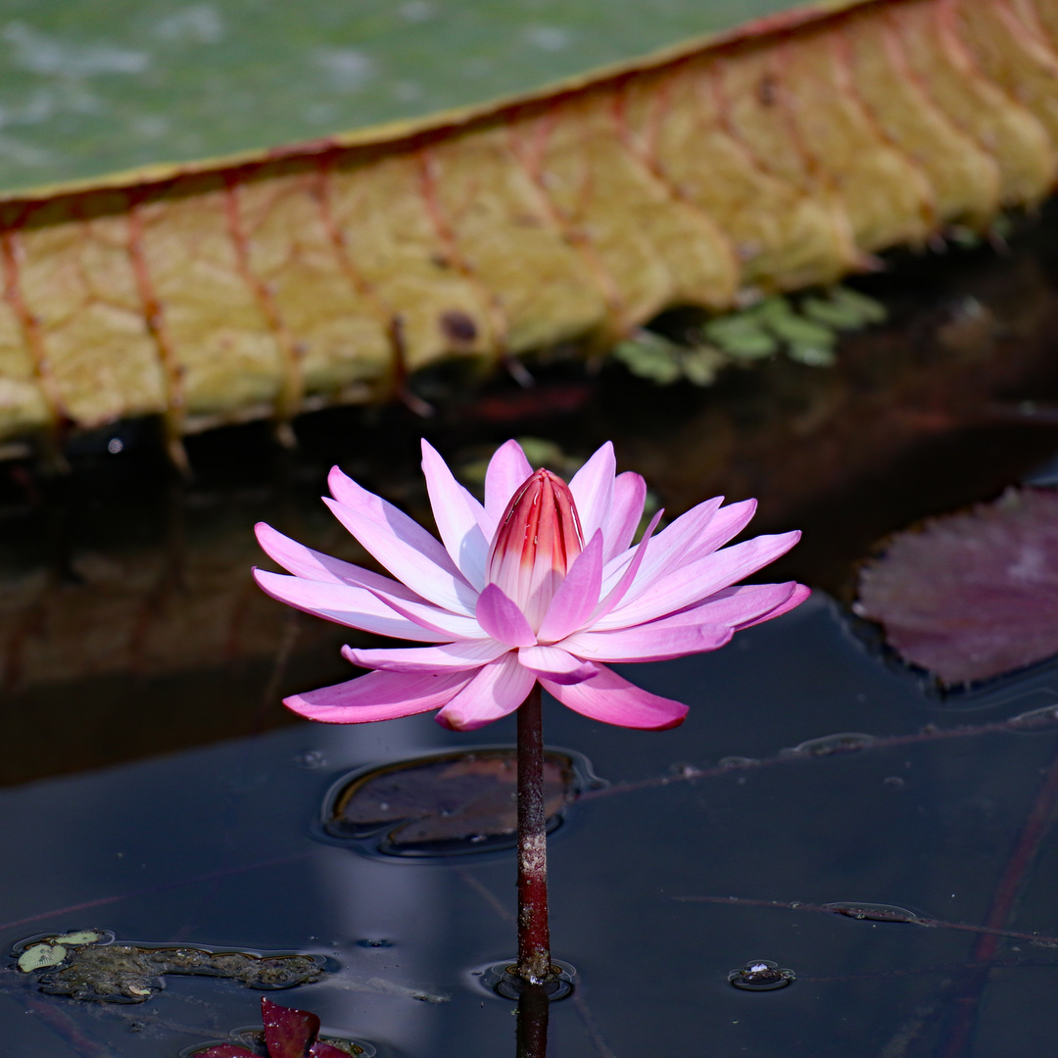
I'd like to know the distance between the water lily petal at (697,580) and the floating debris at (147,966). I need it in centimetres. Answer in JSON. Answer: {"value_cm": 21.2}
The flower stem at (531,844): less than 40 cm from camera? Answer in JSON. Answer: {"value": false}
Depth estimate for the pink petal at (358,607), please. I need it in centimetres. Answer in JSON. Answer: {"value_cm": 52.9}
How far back from the lens is the pink water lily flower (centimetres)? Answer in JSON. Answer: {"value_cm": 54.0}
Depth of the water lily petal at (697,580) from the viewer (centimetres)? Answer in JSON. Answer: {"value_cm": 52.9}
How much distance separates the camera from the spot at pixel (286,641) (centimetres)? Answer in JSON. Answer: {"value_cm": 77.0}
Need depth of the floating debris at (147,966) from the camera. I need it in centimetres. Answer in JSON. Answer: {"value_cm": 56.3}
